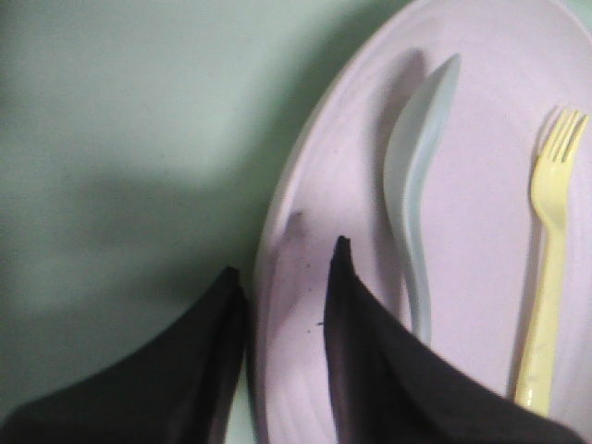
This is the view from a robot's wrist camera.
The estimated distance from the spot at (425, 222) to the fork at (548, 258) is 3.1 inches.
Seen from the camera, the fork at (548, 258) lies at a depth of 8.5 inches.
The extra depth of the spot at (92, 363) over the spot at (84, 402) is 2.0 inches.
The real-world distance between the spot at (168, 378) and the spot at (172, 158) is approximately 2.6 inches.
